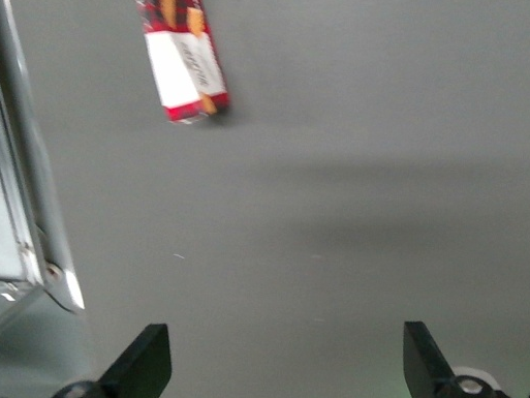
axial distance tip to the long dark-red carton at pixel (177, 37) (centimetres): 30.1
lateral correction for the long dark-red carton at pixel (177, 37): left
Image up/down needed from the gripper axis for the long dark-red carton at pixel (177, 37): up
